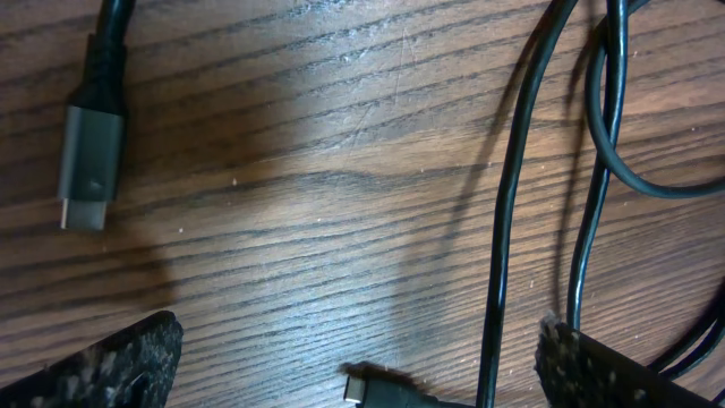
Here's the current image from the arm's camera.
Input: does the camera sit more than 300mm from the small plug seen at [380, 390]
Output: no
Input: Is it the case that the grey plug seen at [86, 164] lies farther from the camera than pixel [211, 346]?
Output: no
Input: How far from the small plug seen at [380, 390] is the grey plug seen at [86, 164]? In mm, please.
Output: 113mm
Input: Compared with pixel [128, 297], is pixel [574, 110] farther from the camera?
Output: yes
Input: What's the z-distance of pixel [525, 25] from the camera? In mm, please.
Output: 108mm
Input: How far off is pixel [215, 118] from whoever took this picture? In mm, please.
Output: 93mm
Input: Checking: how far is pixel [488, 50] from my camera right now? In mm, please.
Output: 108mm
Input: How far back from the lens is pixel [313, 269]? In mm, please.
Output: 114mm
